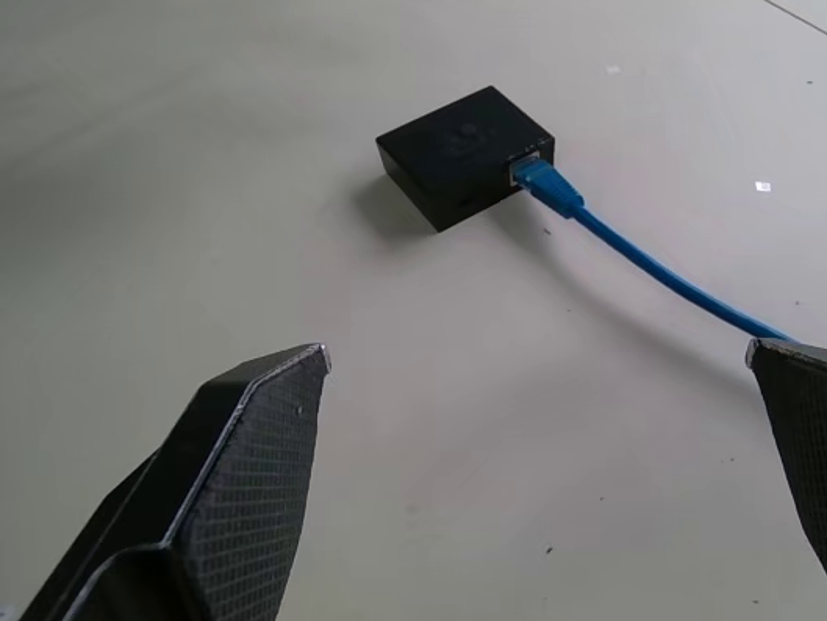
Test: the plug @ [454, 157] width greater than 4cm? Yep.
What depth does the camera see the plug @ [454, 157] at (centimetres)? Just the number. 22.2
